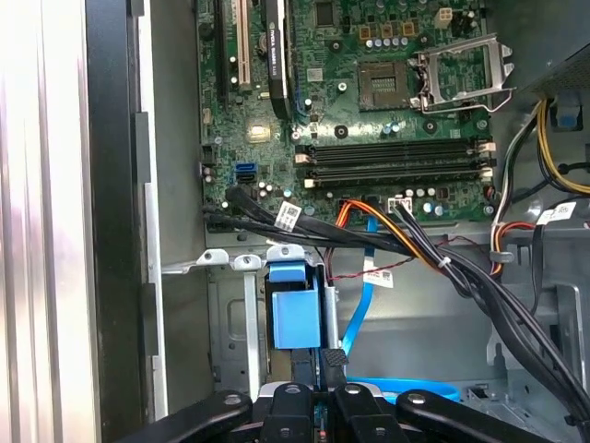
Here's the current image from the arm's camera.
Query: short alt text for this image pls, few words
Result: Robot gripper inside an open desktop PC
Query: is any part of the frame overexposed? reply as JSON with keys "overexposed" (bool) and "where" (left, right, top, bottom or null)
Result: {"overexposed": true, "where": "left"}
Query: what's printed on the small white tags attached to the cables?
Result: They have small dark printed markings that look like codes, too small to read clearly.
Query: How far away does the motherboard at (368, 83) sit from the point where this was shot in cm? Reply in plain English.
Result: Looking through the camera, the motherboard at (368, 83) is about 30.9 cm away.
